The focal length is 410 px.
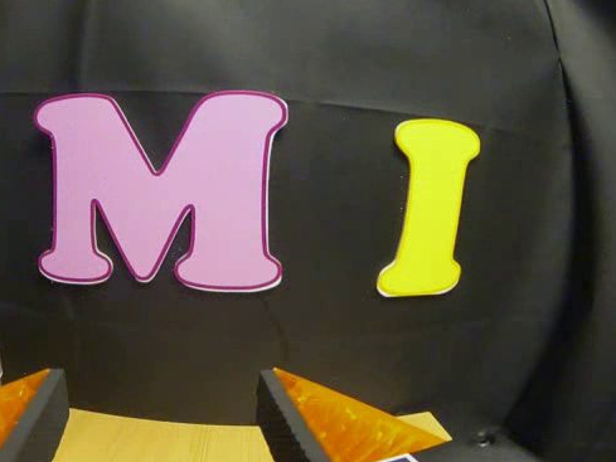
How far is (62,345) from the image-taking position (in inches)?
20.37

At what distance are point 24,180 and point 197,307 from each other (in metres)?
0.323

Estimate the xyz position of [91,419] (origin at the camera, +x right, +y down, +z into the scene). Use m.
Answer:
(-0.330, 0.382, 0.543)

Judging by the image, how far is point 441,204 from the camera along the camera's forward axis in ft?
1.960

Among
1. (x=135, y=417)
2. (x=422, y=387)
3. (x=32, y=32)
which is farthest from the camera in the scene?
(x=422, y=387)

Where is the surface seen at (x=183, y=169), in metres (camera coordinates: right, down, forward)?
(-0.157, -0.090, 0.487)

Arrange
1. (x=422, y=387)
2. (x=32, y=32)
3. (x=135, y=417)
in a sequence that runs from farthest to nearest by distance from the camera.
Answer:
1. (x=422, y=387)
2. (x=135, y=417)
3. (x=32, y=32)

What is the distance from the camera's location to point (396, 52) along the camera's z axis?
0.543 meters

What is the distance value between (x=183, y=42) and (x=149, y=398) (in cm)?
62.7

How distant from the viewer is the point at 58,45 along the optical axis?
0.418m

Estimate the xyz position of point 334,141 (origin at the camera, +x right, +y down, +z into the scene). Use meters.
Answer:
(0.041, -0.134, 0.534)

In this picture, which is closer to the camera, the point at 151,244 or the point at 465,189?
the point at 151,244

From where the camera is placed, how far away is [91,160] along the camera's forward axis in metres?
0.456

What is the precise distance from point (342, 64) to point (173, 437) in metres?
0.695

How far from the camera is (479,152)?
1.971 ft

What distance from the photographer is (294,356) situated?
599 mm

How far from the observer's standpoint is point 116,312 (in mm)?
519

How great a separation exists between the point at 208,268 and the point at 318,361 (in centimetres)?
25.2

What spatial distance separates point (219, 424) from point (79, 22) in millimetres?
771

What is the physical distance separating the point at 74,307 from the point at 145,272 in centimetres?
13.3

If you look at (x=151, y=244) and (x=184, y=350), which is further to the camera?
(x=184, y=350)

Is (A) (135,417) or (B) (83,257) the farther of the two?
(A) (135,417)

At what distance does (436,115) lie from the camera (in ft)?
1.872
